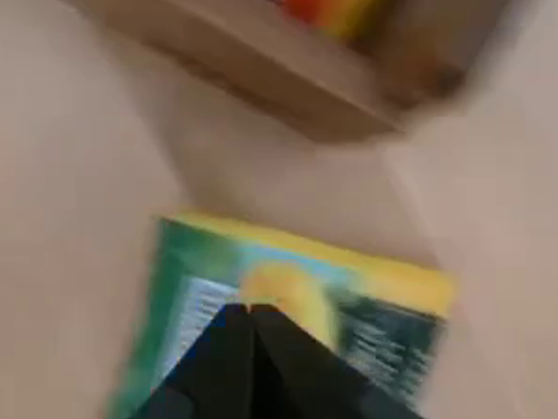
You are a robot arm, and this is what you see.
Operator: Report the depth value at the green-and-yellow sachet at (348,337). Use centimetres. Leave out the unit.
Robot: 15.0
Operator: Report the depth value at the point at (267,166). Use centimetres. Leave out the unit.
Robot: 15.3
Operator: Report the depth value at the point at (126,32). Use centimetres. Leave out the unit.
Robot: 14.1
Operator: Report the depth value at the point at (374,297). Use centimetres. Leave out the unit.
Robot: 15.2
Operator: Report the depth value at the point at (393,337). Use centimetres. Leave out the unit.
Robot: 15.2
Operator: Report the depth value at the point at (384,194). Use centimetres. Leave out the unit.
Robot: 15.9
